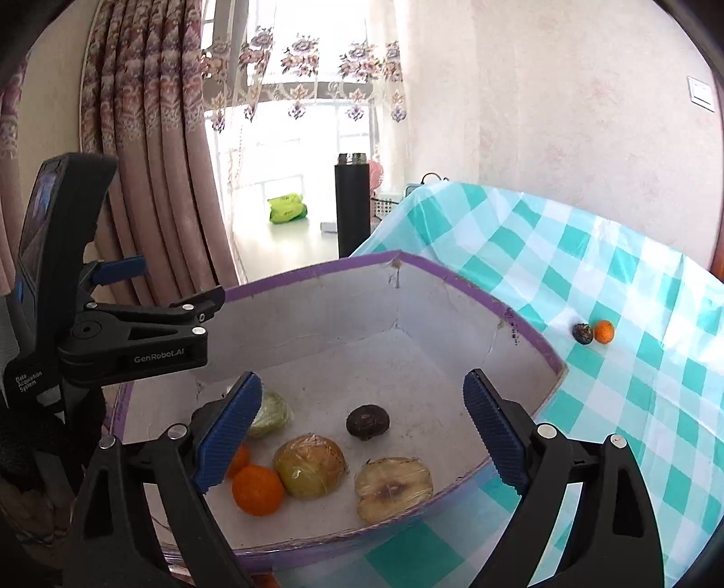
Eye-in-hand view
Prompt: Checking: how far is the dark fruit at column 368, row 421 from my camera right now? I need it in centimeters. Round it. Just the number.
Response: 24

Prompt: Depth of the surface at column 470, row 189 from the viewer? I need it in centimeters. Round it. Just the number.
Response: 40

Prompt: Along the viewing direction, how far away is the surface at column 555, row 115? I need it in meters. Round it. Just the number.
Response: 0.61

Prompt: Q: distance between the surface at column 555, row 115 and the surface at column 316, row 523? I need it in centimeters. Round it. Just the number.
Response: 114

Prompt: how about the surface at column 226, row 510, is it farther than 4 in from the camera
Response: Yes

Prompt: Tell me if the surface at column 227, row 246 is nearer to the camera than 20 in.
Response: No

